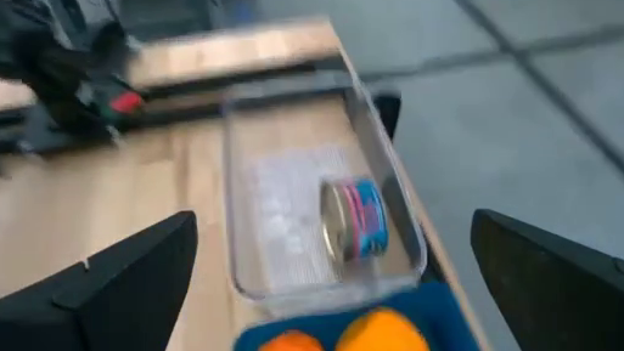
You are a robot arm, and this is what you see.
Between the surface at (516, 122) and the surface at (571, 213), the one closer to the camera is the surface at (571, 213).
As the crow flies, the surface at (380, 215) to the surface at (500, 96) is 5.4 feet.
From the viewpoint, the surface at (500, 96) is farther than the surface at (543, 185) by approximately 0.9 feet.
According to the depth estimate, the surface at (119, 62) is 1.8 feet from the camera.
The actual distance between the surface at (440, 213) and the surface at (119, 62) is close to 3.8 feet.
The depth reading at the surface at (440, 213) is 4.6 feet.
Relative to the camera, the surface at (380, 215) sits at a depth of 1.2 feet.
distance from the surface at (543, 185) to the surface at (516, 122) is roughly 1.1 feet
